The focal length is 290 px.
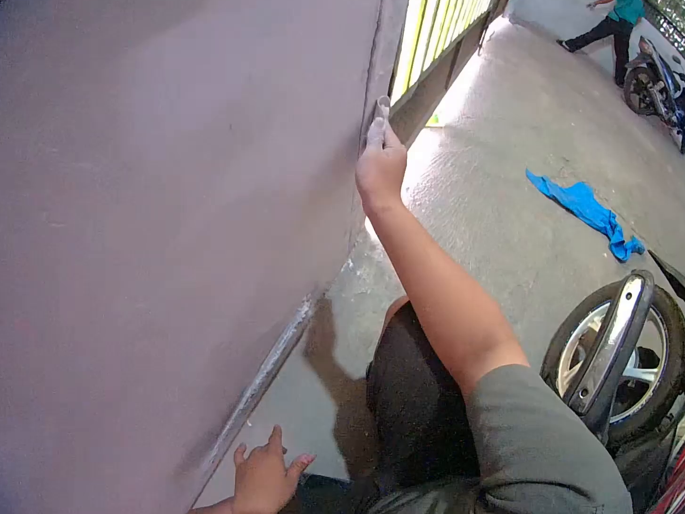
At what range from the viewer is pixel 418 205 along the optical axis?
920 millimetres

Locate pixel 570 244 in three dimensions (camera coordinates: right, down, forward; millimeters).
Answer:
(881, -57, 876)

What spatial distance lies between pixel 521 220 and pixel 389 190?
0.811 meters

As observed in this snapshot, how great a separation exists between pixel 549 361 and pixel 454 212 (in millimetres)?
584

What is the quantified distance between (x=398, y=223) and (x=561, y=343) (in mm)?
756

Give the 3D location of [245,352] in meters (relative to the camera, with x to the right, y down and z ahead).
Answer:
(-0.193, 0.186, 0.533)

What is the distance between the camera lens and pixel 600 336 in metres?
0.427

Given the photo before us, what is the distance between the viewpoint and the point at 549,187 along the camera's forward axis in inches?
38.09

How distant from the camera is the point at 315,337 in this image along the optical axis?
2.504 ft

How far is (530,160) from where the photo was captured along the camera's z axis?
1017 mm

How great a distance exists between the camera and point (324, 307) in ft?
2.635

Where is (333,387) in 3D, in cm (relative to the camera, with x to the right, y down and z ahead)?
(-2.8, 33.6, 70.5)

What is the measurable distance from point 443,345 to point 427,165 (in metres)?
0.816

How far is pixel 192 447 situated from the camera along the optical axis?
0.441m

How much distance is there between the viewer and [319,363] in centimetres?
72.9

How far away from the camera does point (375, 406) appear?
41.6 cm

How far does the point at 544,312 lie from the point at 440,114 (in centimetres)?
86.1

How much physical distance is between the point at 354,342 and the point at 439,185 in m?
0.592
